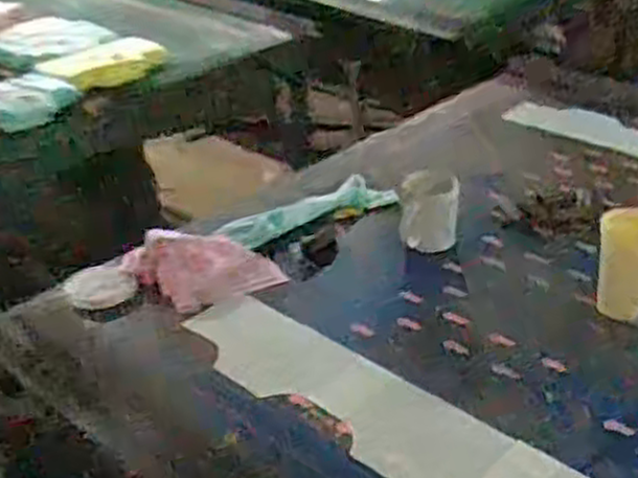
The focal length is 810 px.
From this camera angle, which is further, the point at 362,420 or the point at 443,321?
the point at 443,321

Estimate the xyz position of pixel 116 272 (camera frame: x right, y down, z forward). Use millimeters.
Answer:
(-287, 52, 1181)

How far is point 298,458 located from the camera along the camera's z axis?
87.4 cm

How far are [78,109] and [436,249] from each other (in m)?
1.025

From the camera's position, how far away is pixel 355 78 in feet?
9.500

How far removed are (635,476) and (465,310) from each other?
338 millimetres

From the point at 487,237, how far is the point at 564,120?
0.652 meters

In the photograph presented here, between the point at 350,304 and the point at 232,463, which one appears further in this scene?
the point at 350,304

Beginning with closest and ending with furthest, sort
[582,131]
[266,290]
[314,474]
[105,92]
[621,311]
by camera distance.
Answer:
[314,474] → [621,311] → [266,290] → [582,131] → [105,92]

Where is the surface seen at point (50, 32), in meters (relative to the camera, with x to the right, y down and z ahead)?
(-0.695, -0.524, 2.264)

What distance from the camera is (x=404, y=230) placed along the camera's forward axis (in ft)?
4.058

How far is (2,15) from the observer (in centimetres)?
234.4

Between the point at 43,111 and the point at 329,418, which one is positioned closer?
the point at 329,418

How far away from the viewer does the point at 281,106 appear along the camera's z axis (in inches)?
111.08

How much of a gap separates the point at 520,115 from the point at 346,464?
3.835ft

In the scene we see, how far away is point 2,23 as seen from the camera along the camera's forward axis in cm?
234.5

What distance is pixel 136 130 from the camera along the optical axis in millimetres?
2061

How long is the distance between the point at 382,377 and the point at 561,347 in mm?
248

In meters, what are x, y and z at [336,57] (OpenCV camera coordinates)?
(0.067, -0.608, 2.881)

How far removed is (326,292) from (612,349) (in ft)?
1.323

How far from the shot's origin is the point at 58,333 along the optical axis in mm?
1120

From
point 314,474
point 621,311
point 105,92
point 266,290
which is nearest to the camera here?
point 314,474

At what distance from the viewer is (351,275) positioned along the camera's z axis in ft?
3.921
